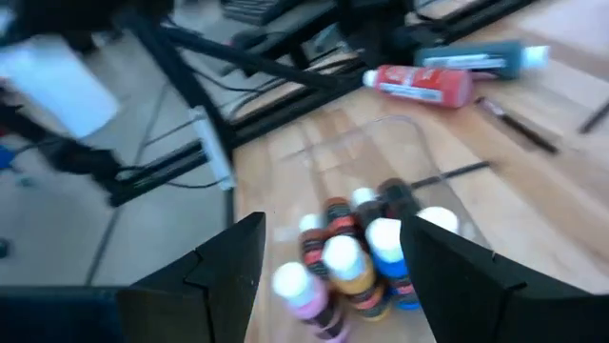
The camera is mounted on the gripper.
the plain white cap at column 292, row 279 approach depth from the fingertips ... 0.088 m
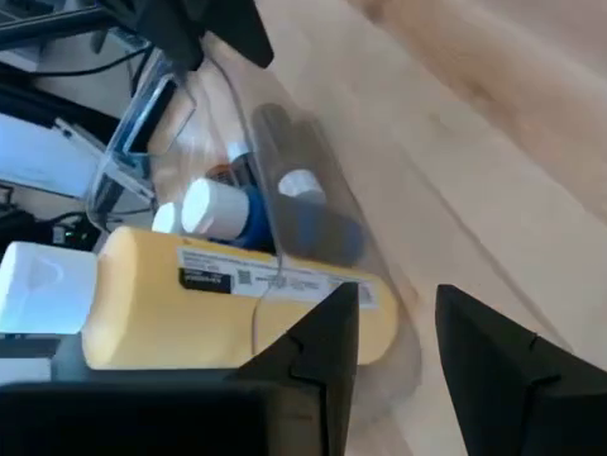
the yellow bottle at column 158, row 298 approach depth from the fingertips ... 0.019 m
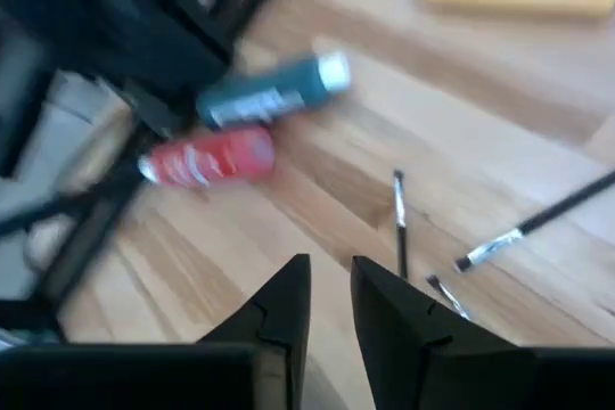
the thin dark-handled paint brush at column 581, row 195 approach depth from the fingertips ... 0.144 m
